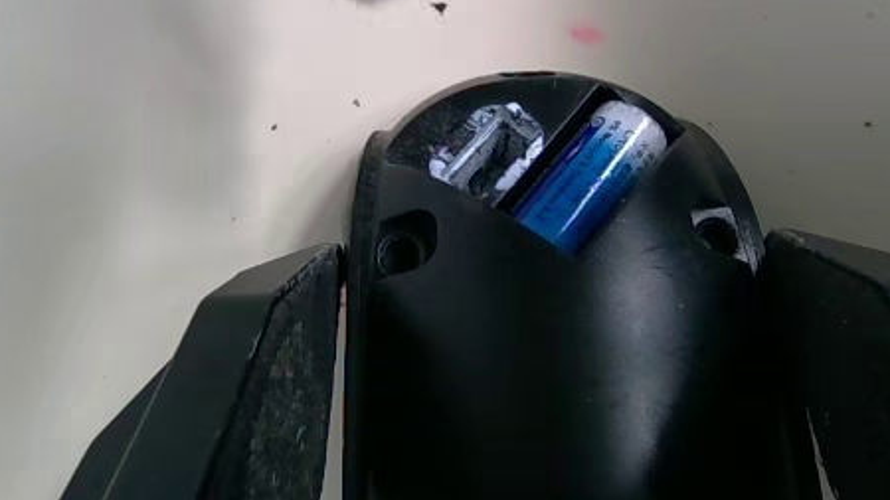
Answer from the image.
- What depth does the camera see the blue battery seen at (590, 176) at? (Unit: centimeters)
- Roughly 10.1 cm.
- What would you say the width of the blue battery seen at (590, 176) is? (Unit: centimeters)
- Just about 1.0 cm.
